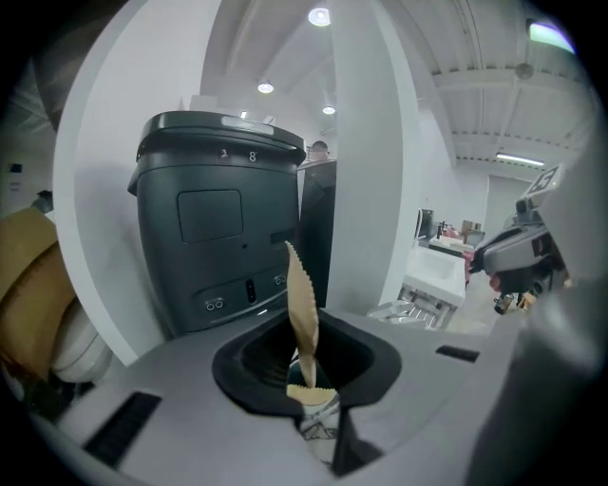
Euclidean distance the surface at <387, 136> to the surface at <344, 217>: 11.6 inches
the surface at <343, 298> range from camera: 21.8 inches
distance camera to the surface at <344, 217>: 19.7 inches
